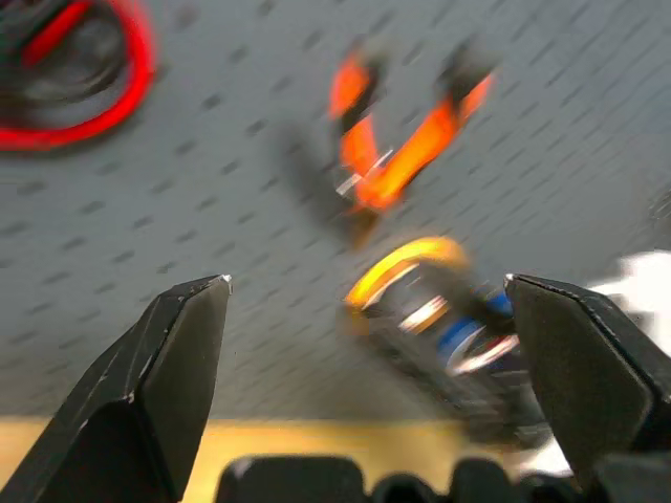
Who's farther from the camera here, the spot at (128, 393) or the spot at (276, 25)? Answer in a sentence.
Looking at the spot at (128, 393) and the spot at (276, 25), the one further back is the spot at (276, 25).

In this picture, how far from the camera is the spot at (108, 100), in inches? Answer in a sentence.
The spot at (108, 100) is at a depth of 6.6 in.

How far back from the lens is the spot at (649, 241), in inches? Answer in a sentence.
Relative to the camera, the spot at (649, 241) sits at a depth of 17.6 in.

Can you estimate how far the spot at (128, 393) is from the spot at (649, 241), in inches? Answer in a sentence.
The Euclidean distance from the spot at (649, 241) to the spot at (128, 393) measures 21.3 in.

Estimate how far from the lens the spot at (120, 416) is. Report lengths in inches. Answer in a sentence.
The spot at (120, 416) lies at roughly 2.4 in from the camera.

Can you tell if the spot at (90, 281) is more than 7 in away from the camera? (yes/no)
yes

